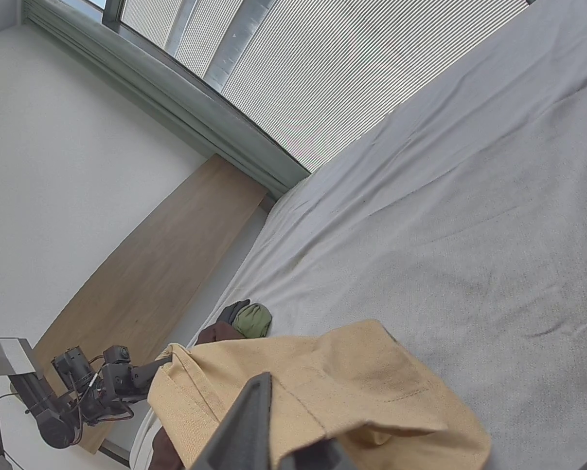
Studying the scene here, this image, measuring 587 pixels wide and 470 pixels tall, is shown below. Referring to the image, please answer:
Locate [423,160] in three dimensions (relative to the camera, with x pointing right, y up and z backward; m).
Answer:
(0.272, 0.154, -0.488)

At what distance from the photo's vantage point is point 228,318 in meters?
0.618

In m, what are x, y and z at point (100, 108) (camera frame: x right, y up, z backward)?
(-1.106, 0.751, -1.136)

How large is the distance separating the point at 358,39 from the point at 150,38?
3.910 feet

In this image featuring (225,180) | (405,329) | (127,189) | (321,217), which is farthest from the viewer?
(225,180)

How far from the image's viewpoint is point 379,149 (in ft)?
2.477

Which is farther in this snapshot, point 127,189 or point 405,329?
point 127,189

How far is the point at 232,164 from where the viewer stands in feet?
4.716

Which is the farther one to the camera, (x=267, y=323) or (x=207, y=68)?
(x=207, y=68)

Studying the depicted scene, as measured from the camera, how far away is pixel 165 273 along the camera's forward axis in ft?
3.200

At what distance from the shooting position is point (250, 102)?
1262 mm

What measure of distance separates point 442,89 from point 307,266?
674mm

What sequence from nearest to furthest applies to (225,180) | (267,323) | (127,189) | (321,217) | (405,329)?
(405,329), (267,323), (321,217), (127,189), (225,180)

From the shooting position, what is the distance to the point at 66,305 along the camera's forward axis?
0.703 meters

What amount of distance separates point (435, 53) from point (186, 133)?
132.1cm

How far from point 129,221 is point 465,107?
1.294 m

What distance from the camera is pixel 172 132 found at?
1.377m

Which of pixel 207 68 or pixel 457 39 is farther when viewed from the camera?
pixel 207 68

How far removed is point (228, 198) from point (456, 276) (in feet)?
3.978

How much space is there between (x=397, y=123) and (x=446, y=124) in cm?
30.4

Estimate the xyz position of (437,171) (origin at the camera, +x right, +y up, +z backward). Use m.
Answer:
(0.263, 0.116, -0.424)

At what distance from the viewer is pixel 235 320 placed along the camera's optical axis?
57.9 cm

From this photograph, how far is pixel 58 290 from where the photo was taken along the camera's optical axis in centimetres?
73.1
